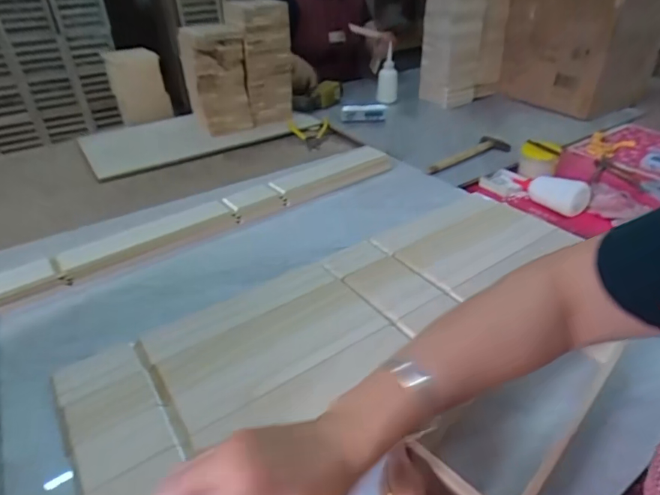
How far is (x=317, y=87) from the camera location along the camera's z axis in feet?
4.281

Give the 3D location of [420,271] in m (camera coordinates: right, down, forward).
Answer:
(0.134, 0.036, 0.643)

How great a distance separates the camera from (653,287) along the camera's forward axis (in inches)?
12.46

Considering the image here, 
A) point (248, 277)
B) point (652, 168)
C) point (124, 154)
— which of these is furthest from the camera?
point (124, 154)

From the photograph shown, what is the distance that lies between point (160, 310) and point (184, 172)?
1.673ft

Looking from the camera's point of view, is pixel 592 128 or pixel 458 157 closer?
pixel 458 157

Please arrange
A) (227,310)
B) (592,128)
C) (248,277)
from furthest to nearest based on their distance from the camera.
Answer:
(592,128)
(248,277)
(227,310)

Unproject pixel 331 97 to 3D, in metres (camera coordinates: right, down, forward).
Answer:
(0.006, -0.462, 1.340)

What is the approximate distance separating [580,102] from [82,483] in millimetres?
1338

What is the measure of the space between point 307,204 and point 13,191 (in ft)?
2.181

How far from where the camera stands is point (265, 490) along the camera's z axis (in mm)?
254

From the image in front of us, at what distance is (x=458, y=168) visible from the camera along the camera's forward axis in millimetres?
948

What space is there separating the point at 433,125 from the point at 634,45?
0.543 meters

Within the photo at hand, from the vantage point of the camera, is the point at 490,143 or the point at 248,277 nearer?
the point at 248,277

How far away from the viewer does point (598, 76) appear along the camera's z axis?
3.709ft

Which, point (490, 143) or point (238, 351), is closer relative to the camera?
point (238, 351)

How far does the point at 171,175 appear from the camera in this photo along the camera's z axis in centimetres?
101.1

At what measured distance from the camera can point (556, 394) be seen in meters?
0.481

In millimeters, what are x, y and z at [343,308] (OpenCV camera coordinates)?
(18, 82, 579)

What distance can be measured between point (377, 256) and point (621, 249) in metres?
0.394

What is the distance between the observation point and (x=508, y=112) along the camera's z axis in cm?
128.9

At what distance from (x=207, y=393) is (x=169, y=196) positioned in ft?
2.225

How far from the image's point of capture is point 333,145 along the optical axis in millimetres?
1172
